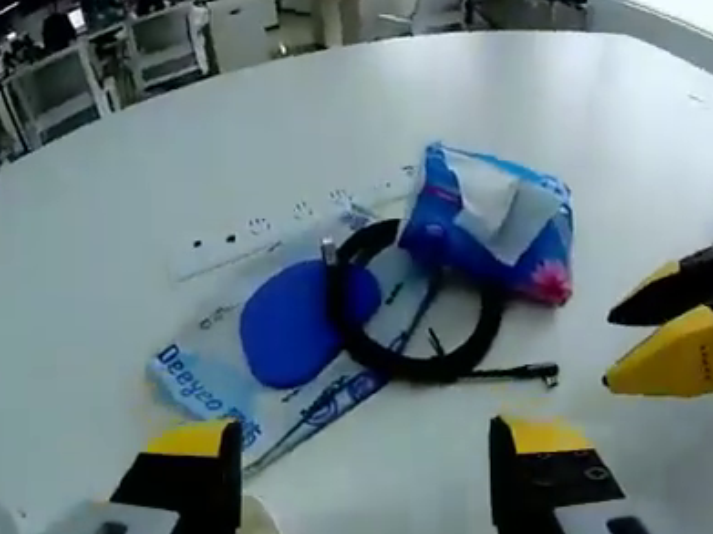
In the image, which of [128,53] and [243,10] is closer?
[128,53]

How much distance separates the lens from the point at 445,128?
1.594ft

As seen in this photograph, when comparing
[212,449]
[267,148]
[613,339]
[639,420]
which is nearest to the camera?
[212,449]

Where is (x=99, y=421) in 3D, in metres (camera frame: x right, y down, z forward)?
(-0.191, 0.117, 0.224)

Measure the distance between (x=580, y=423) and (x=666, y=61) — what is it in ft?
4.913

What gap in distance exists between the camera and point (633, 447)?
0.184 meters

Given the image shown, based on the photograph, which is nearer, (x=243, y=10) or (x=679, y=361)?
(x=679, y=361)

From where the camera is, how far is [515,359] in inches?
9.60

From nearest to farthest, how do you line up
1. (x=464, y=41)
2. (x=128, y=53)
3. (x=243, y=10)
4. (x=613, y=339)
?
(x=613, y=339) → (x=464, y=41) → (x=128, y=53) → (x=243, y=10)

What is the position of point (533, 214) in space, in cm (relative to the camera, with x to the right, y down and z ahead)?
(12.4, -3.6, 25.0)

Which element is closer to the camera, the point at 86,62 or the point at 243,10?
the point at 86,62

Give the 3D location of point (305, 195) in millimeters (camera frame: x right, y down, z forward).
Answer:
(-53, -72, 391)

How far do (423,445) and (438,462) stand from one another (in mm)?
14

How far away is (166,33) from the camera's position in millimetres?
1990

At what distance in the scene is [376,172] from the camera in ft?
1.362

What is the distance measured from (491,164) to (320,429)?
21.6cm

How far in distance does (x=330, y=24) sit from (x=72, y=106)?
2.281 metres

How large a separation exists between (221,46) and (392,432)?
121.85 inches

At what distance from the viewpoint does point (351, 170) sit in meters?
0.421

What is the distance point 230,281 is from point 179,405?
117mm

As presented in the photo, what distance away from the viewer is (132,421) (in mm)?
226

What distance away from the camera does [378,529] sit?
17.8 centimetres

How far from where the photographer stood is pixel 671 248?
0.983ft
